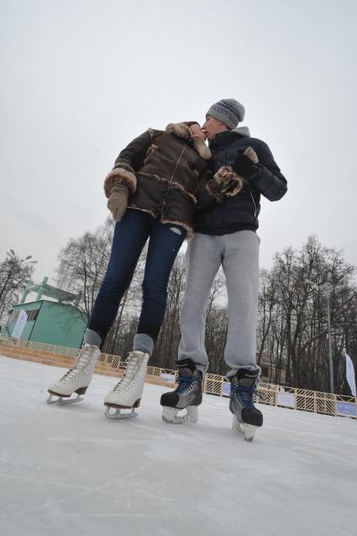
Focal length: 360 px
If you measured the white figure skate at pixel column 128, row 387 with a tape, what would you get along its longest side (cm)? Format: JSON
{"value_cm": 30}
Looking at the skate boot at pixel column 244, row 403, how wide is it (cm)? Format: JSON
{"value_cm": 11}
Depth to the white figure skate at pixel column 128, row 387, please. [cm] Format: JSON
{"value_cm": 147}
Say how far the white figure skate at pixel column 128, row 387 is from the woman at pixel column 141, row 218. [cm] Format: JSON
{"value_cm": 85}
